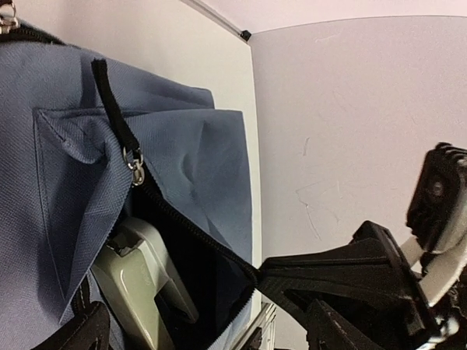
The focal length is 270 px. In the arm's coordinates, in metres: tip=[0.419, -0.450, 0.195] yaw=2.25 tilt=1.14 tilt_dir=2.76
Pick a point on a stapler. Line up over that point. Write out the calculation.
Stapler: at (134, 270)
Where the gripper would land: (106, 283)
Error right in the image: about 0.014 m
Error up in the image: about 0.006 m
Image right, in the arm's axes = (cos(yaw), sin(yaw)) = (cos(2.25), sin(2.25)) = (-0.628, 0.778)
Image up, in the arm's axes = (-sin(yaw), cos(yaw)) = (-0.778, -0.628)
Move = error right * image right + error up * image up = 0.014 * (-0.628, 0.778) + 0.006 * (-0.778, -0.628) = (-0.013, 0.007) m
Goal = tip + move = (0.419, -0.450) + (-0.013, 0.007) = (0.406, -0.443) m
Distance to move = sqrt((-0.013)^2 + 0.007^2) = 0.015 m
Lined up already (within 0.02 m)? 0.015 < 0.02, so yes
